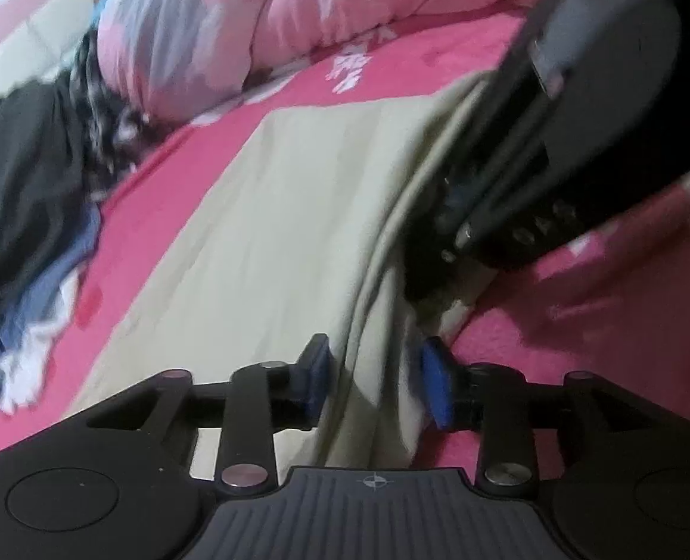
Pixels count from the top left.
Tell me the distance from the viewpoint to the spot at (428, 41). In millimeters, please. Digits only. 348
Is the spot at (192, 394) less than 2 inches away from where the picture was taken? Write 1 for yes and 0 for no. 0
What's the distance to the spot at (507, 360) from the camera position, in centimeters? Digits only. 16.8
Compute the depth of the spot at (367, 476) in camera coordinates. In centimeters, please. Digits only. 6.3
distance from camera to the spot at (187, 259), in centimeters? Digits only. 28.4
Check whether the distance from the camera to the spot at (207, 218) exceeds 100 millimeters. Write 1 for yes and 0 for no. 1
